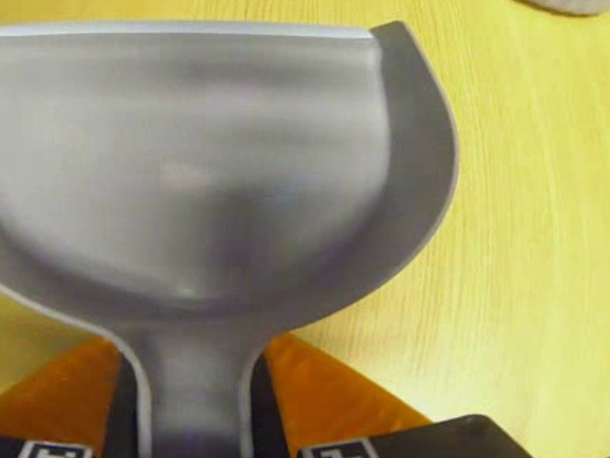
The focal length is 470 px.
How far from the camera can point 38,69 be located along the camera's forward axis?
15.4cm

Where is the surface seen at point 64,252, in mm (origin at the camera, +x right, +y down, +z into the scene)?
(-84, 13, 149)

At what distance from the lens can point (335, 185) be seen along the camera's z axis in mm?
177

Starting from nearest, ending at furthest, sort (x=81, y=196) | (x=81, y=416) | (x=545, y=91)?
(x=81, y=416) < (x=81, y=196) < (x=545, y=91)

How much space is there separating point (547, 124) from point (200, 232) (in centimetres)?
20.2

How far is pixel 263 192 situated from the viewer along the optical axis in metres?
0.174

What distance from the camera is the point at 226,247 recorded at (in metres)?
0.169

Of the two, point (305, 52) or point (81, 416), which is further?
point (305, 52)

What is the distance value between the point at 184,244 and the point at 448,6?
0.231 metres

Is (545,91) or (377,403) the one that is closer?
(377,403)

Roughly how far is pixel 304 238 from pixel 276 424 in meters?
0.089

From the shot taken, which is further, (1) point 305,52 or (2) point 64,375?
(1) point 305,52

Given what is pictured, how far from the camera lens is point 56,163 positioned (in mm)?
156

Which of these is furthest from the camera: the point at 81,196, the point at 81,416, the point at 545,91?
the point at 545,91

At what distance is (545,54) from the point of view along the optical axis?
25.0cm

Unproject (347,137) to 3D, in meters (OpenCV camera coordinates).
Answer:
(0.017, -0.040, 0.180)

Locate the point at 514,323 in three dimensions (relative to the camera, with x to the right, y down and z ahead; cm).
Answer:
(10.4, 5.6, 20.7)

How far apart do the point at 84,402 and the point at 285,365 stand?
5.3 cm

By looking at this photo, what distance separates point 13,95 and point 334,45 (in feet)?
0.446

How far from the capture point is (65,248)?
15.0 cm

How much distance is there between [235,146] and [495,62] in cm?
17.6

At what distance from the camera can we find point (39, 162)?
0.504 feet

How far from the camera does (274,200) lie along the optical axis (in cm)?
17.4
